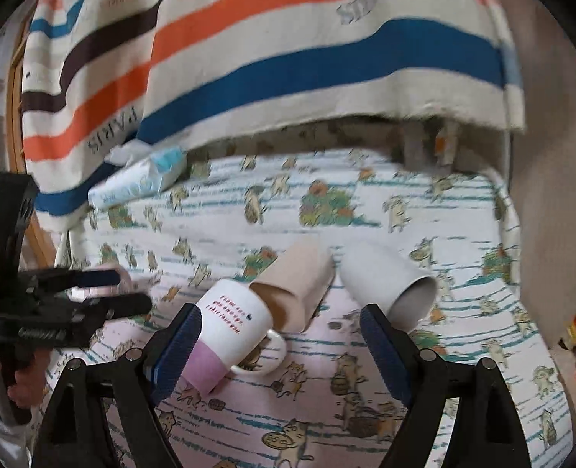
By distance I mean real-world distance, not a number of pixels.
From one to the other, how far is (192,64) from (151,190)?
0.225 metres

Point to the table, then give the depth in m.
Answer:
[470,342], 0.190 m

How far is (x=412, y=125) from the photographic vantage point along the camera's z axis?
25.5 centimetres

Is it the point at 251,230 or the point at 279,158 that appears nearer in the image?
the point at 251,230

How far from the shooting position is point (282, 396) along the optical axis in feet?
0.597

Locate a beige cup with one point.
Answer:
[300, 279]

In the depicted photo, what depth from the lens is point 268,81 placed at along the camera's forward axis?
284 mm

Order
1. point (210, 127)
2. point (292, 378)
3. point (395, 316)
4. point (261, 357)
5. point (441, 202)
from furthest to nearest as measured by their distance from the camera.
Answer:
point (210, 127) > point (441, 202) > point (395, 316) > point (261, 357) > point (292, 378)

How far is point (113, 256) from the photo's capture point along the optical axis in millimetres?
436

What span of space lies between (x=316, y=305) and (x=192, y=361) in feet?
0.514

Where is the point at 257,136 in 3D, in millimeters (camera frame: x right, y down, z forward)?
(-60, -195, 438)

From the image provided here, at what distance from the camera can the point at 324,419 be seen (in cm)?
15.3

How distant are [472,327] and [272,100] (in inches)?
15.96

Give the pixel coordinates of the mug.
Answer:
[225, 338]

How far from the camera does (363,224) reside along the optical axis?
1.016ft

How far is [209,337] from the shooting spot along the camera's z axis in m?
0.187

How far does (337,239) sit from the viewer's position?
32.1 cm

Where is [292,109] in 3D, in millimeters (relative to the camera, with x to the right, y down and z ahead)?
(8, -178, 302)

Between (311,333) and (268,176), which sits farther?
(268,176)

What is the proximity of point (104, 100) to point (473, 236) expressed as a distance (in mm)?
677
